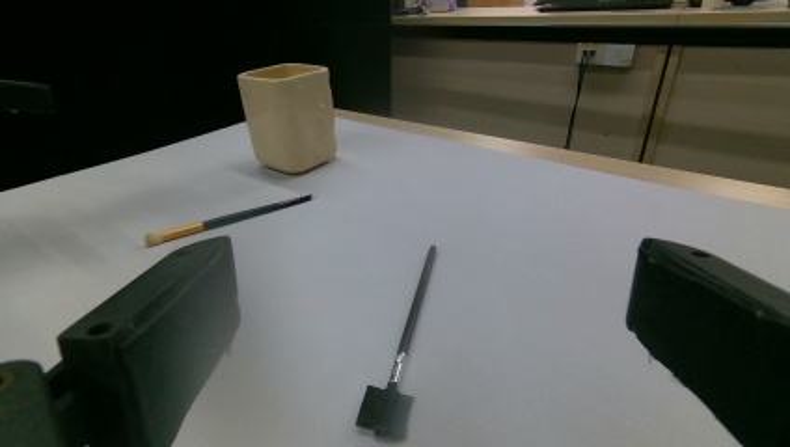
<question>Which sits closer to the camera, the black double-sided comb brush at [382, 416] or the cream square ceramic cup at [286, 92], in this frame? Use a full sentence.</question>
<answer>Of the black double-sided comb brush at [382, 416] and the cream square ceramic cup at [286, 92], the one in front from the camera's view is the black double-sided comb brush.</answer>
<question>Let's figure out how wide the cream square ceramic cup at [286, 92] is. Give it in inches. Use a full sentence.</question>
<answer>The real width of the cream square ceramic cup at [286, 92] is roughly 3.8 in.</answer>
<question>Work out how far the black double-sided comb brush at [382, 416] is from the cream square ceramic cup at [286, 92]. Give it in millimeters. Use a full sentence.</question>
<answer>The distance from the black double-sided comb brush at [382, 416] to the cream square ceramic cup at [286, 92] is 339 mm.</answer>
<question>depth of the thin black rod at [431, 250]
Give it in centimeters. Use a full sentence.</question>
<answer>The camera is separated from the thin black rod at [431, 250] by 32.0 cm.</answer>
